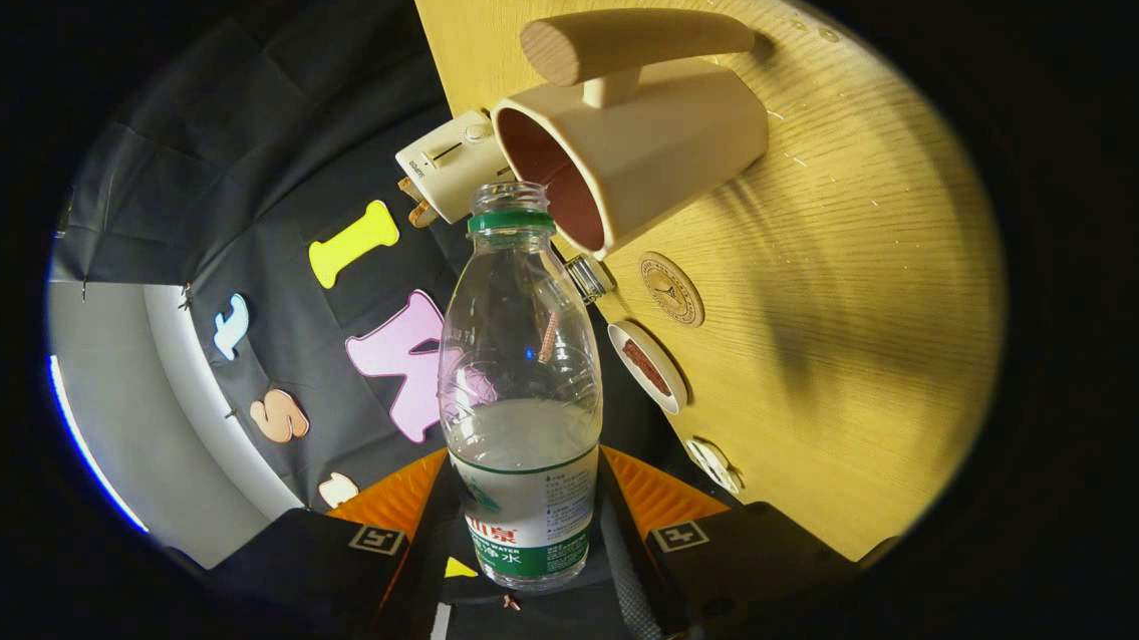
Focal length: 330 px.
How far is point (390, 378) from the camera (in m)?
0.764
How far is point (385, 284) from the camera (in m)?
0.759
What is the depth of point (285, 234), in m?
0.775
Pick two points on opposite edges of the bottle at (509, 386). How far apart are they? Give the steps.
Real size ≈ 5.6 cm
Edge pixels: (439, 386), (601, 386)
Size in the image = 601 - 439 = 162 px
